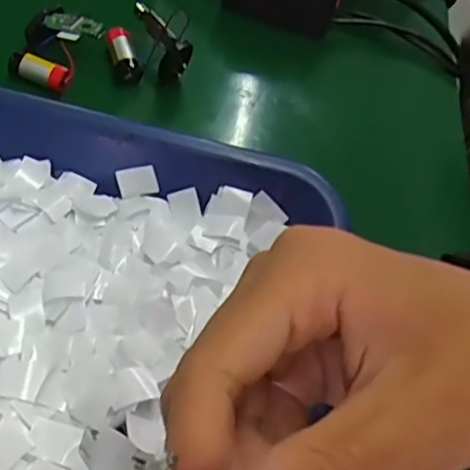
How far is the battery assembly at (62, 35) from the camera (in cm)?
37.0
